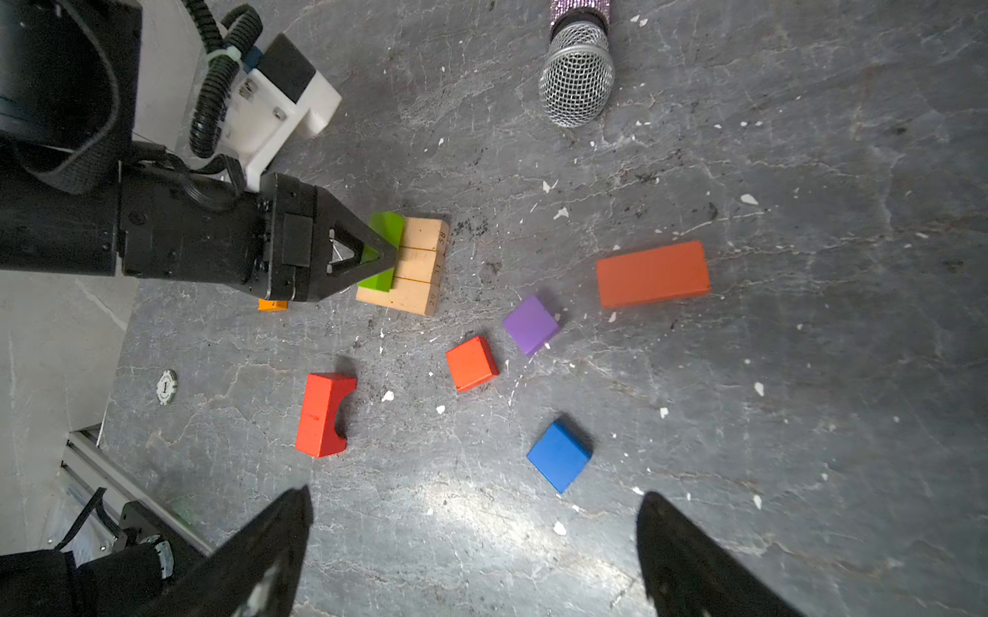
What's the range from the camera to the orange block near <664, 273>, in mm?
209 mm
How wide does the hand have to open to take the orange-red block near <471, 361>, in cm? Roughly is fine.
3 cm
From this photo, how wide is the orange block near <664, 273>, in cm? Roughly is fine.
3 cm
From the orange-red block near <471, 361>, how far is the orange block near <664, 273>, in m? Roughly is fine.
0.14 m
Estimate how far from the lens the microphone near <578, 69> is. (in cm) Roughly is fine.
22 cm
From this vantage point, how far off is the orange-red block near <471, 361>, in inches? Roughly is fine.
10 in
